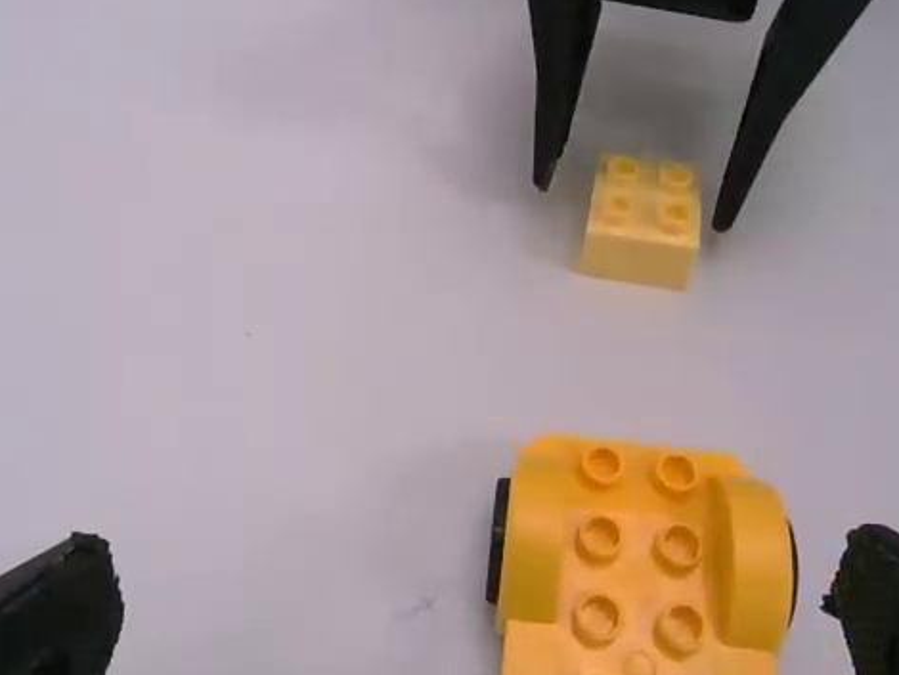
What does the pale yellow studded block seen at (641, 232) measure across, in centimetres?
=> Measured across, the pale yellow studded block seen at (641, 232) comes to 3.1 cm.
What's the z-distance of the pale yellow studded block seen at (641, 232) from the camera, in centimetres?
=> The pale yellow studded block seen at (641, 232) lies at roughly 21.3 cm from the camera.
